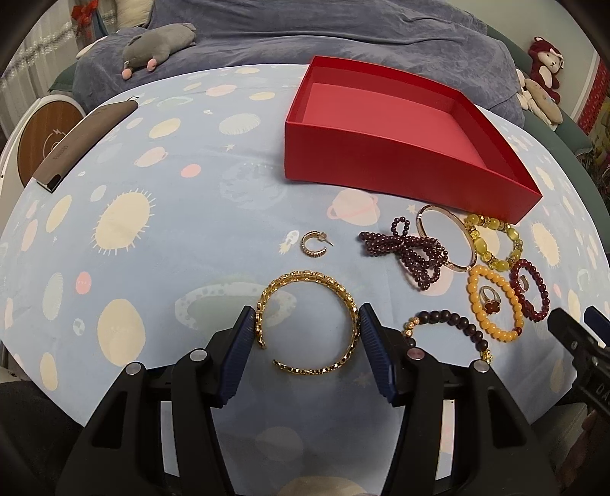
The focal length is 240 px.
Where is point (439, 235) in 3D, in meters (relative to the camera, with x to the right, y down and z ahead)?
(0.104, -0.010, 0.161)

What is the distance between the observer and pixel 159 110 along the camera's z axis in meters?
0.26

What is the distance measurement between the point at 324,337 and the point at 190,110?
0.31m

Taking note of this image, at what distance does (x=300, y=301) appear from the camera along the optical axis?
13.2 cm

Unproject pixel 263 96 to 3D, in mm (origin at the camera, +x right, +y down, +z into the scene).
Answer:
(-58, -206, 267)

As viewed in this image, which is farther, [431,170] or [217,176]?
[217,176]

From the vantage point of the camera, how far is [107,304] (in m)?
0.12

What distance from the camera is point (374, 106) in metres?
0.27

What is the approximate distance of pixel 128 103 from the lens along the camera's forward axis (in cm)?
25.7

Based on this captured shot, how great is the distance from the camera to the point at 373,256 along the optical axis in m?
0.15

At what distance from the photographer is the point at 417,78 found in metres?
0.26

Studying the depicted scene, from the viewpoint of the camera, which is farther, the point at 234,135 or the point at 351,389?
the point at 234,135

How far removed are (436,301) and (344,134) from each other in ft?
0.40

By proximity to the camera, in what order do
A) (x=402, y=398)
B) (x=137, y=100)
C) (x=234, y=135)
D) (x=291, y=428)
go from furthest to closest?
(x=137, y=100), (x=234, y=135), (x=291, y=428), (x=402, y=398)

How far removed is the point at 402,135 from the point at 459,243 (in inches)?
5.66

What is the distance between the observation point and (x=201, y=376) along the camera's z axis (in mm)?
66

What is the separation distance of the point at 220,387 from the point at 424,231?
160mm

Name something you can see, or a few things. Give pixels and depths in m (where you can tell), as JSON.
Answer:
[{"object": "empty red cardboard box", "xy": [381, 168], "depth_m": 0.155}, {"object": "open gold chain-link bangle", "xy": [309, 324]}]
